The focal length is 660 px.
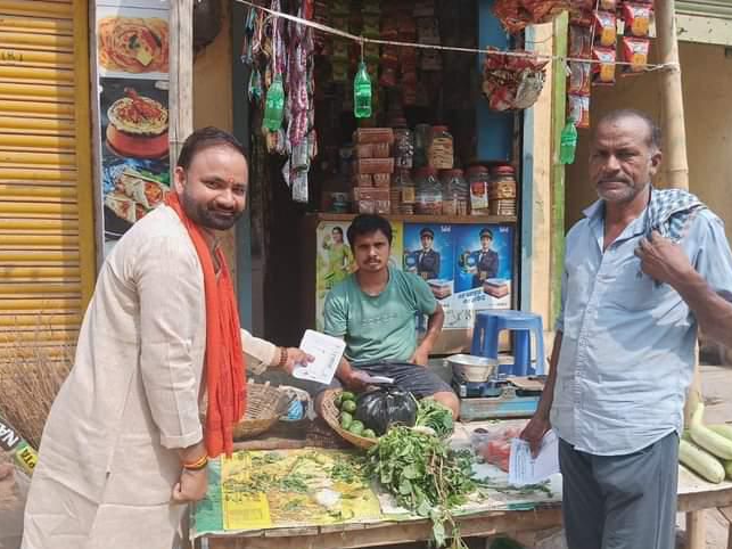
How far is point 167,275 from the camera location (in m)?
2.07

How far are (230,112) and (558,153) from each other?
2.71 metres

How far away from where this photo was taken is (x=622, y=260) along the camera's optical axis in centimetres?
220

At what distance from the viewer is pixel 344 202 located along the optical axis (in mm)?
4993

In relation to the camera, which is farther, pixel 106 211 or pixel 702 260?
pixel 106 211

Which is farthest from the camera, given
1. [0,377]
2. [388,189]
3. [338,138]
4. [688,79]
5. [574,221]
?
[574,221]

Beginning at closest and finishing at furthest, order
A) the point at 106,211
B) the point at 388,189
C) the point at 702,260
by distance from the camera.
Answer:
the point at 702,260
the point at 106,211
the point at 388,189

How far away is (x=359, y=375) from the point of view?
3.71 meters

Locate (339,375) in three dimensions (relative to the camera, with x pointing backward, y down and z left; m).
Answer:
(-3.73, 0.57, 0.15)

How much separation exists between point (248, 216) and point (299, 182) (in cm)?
92

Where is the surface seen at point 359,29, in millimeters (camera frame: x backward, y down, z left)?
(-5348, -1995, 55)

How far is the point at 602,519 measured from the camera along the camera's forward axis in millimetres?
2352

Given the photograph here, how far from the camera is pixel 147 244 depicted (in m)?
2.09

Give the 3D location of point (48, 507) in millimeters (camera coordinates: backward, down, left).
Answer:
(-2223, 785, 1071)

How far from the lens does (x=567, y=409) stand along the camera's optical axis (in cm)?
235

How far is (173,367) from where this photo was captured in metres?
2.09

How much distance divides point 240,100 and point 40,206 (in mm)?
1537

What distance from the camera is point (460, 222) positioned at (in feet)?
16.9

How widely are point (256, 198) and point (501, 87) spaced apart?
6.77 feet

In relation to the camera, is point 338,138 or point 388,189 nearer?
point 388,189

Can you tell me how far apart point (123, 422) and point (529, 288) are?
3927mm

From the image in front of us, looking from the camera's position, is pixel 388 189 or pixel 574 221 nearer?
pixel 388 189

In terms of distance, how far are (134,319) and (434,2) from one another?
13.8ft
